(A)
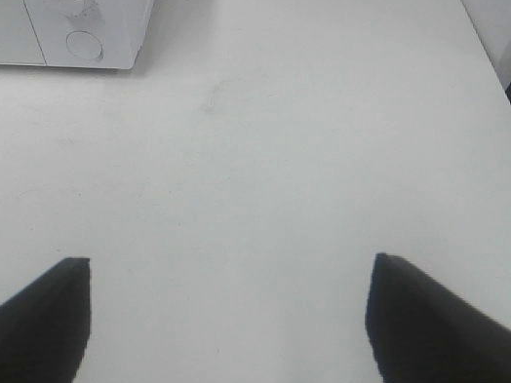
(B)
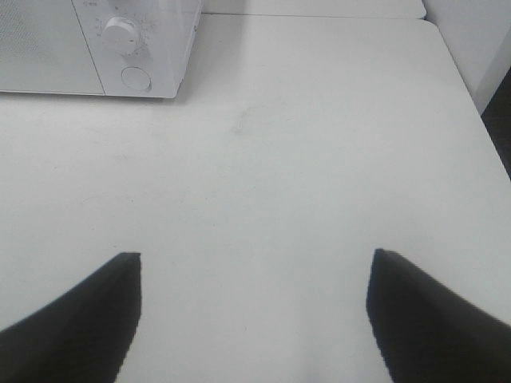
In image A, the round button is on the left.
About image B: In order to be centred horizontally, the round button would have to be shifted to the right.
